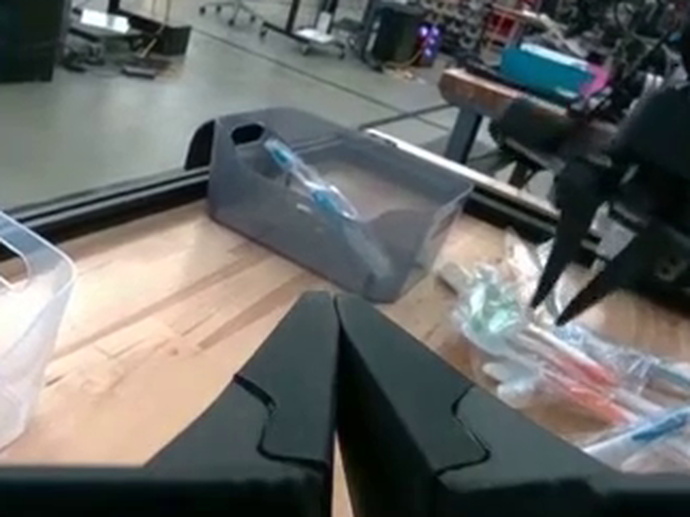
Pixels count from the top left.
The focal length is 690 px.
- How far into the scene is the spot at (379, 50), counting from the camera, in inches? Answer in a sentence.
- The depth of the spot at (379, 50) is 202.4 inches.
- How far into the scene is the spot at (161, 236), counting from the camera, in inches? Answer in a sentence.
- The depth of the spot at (161, 236) is 20.5 inches.
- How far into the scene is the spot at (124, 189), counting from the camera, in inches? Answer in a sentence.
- The depth of the spot at (124, 189) is 21.1 inches.
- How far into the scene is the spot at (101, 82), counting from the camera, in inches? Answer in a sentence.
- The depth of the spot at (101, 82) is 150.7 inches.
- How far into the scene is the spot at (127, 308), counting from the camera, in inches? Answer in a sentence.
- The depth of the spot at (127, 308) is 16.7 inches.
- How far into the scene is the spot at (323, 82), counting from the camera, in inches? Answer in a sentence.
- The depth of the spot at (323, 82) is 189.8 inches.
